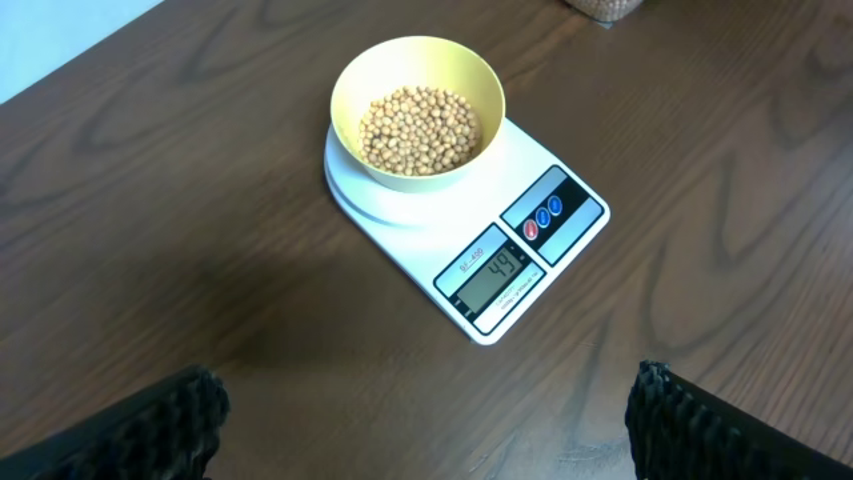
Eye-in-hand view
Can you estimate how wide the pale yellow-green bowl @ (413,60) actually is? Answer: 0.116 metres
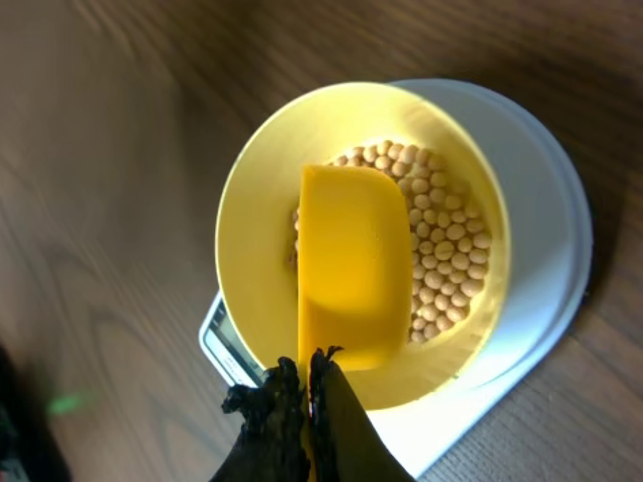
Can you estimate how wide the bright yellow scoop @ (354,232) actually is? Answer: 0.029 metres
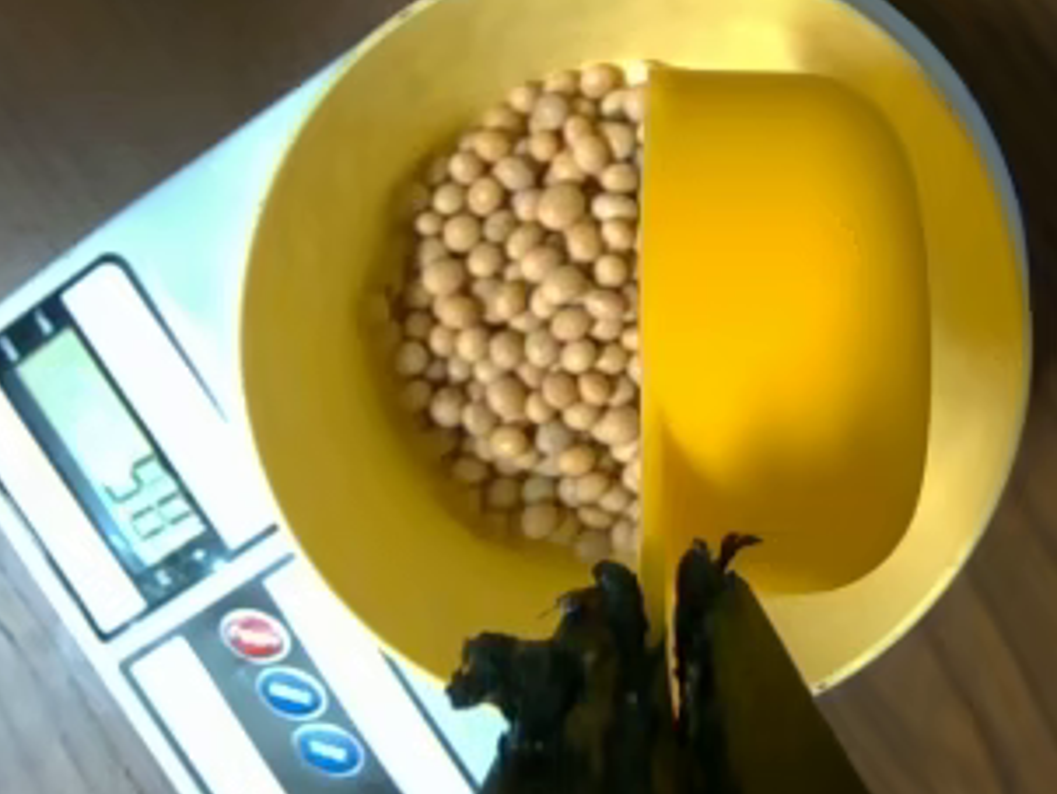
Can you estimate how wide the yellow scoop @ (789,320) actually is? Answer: 0.028 metres
